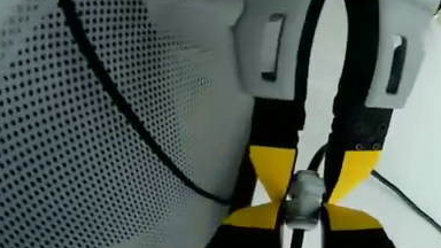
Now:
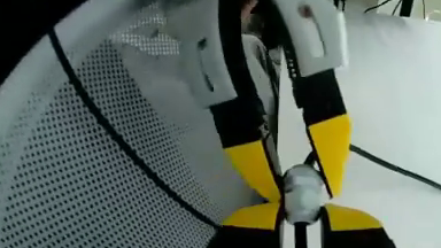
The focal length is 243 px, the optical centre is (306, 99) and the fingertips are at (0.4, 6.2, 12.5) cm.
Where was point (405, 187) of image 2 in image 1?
[373, 187]
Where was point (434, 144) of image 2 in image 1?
[414, 156]
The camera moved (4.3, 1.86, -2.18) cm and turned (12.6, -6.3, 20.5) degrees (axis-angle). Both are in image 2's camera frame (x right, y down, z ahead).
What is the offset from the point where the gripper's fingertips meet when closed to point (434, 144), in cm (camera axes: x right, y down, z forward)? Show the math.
Match in image 1: (414, 156)
Lens distortion: large, but it has little effect on this depth
Without the rotation = (414, 156) rotated by (-12.6, 6.3, -20.5) degrees = (481, 167)
Disparity in x = 481 - 434 = 47 px
Pixels from centre = 481 - 306 = 175 px
Depth = (focal length × move right - pixels from centre × move ahead) / disparity = (243 × 4.3 - 175 × (-2.18)) / 47 = (1044.9 - (-381.5)) / 47 = 1426.4 / 47 = 30.3 cm
Right of the camera ≈ 18.0 cm
Down from the camera ≈ 6.2 cm
From the fingertips = (right, down, depth) - fingertips = (18.0, 6.2, 30.3) - (0.4, 6.2, 12.5) = (17.6, 0.0, 17.8) cm
Between the fingers? no
